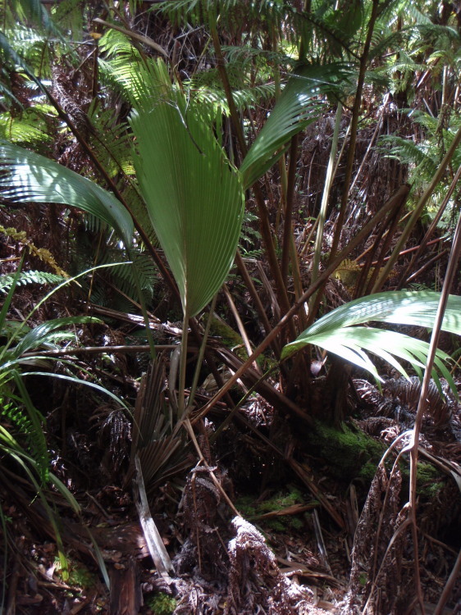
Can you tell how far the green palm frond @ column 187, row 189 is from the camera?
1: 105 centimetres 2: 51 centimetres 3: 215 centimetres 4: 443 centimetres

3

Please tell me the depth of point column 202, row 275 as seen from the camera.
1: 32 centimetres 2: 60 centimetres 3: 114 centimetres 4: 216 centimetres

4

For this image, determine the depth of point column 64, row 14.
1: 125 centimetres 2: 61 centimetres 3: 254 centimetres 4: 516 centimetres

3

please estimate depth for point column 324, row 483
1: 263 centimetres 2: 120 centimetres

1

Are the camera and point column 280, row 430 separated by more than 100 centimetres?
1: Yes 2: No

1

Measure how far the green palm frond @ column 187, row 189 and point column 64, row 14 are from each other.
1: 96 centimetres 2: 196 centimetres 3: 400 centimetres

1

